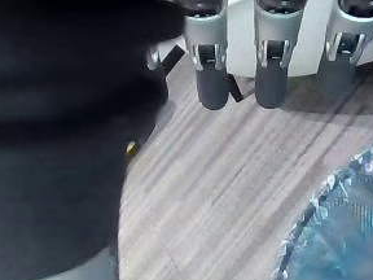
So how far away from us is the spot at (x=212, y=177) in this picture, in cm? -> Relative to the camera, the spot at (x=212, y=177) sits at a depth of 84.0 centimeters.
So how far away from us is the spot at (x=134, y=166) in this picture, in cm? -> Relative to the camera, the spot at (x=134, y=166) sits at a depth of 120.6 centimeters.
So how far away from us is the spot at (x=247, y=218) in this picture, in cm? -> Relative to the camera, the spot at (x=247, y=218) sits at a depth of 67.9 centimeters.
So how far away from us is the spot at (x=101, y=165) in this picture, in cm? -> Relative to the camera, the spot at (x=101, y=165) sits at a depth of 5.5 centimeters.
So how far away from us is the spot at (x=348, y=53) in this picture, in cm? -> Relative to the camera, the spot at (x=348, y=53) sits at a depth of 14.1 centimeters.
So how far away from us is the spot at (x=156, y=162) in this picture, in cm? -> Relative to the camera, the spot at (x=156, y=162) sits at a depth of 111.0 centimeters.
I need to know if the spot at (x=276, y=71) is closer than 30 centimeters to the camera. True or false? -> true
